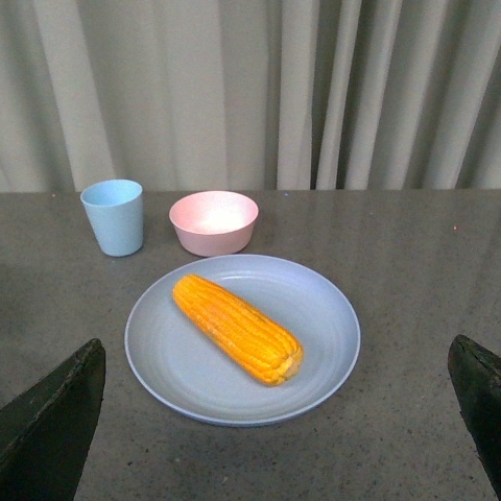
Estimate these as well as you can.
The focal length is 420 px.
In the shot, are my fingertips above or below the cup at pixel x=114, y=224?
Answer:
The fingertips appear below the cup at pixel x=114, y=224 in the shot.
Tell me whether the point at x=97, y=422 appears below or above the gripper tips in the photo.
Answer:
The point at x=97, y=422 appears below the gripper tips in the photo.
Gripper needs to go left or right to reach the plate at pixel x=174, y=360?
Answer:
That's left.
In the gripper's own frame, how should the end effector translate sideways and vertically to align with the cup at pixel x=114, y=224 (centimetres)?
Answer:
It's 16.6 centimetres left and 15.4 centimetres down in the gripper's frame.
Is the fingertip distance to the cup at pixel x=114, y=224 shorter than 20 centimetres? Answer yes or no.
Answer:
no
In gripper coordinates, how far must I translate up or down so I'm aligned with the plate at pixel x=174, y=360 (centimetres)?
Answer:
The gripper should go 20.9 centimetres down.
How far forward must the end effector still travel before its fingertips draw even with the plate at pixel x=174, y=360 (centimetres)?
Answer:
About 21.0 centimetres.
